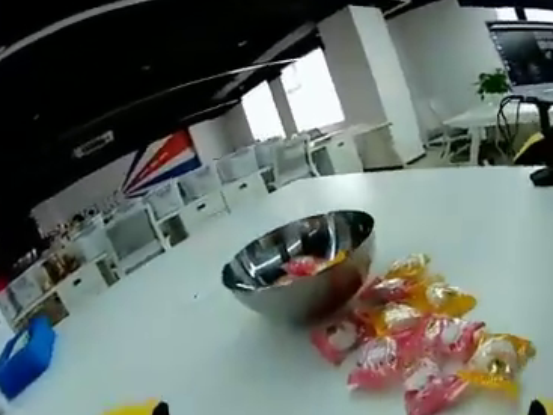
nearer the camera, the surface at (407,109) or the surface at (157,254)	The surface at (157,254)
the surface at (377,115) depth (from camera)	13.5 feet
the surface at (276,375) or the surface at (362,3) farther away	The surface at (362,3)
